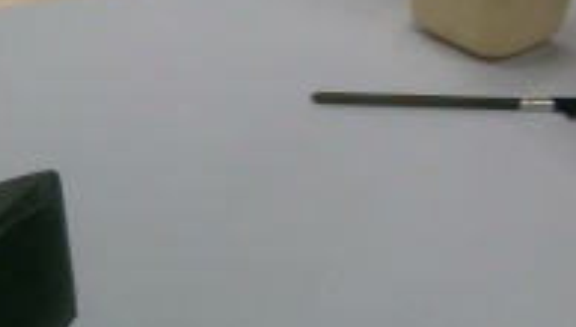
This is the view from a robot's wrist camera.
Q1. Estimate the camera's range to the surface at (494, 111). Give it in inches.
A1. 13.5 inches.

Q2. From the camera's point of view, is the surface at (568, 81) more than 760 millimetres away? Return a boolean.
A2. false

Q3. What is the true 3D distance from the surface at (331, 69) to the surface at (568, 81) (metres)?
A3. About 0.143 metres apart.

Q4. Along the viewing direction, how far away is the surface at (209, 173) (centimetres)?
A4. The camera is 28.1 centimetres from the surface at (209, 173).

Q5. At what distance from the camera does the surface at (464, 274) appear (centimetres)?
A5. 24.0 centimetres or so.

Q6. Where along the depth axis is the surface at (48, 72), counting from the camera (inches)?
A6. It's roughly 13.6 inches from the lens.

